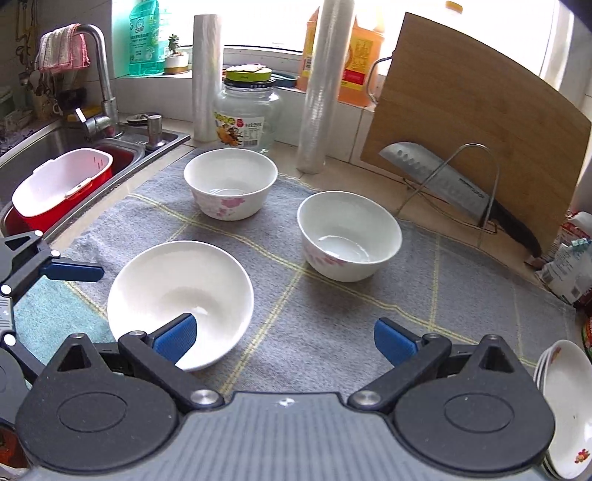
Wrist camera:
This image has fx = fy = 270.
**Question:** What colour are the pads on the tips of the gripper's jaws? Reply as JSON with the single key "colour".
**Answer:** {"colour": "blue"}

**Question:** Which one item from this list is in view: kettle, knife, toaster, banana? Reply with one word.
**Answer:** Knife

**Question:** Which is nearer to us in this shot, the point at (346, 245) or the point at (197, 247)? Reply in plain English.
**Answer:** Closer: the point at (197, 247)

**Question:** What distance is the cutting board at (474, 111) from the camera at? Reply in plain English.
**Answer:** Close to 276 mm.

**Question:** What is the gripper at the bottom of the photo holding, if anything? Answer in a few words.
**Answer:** Nothing, it's empty

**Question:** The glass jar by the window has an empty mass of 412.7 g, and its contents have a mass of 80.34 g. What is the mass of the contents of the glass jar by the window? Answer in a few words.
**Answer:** 80.34 g

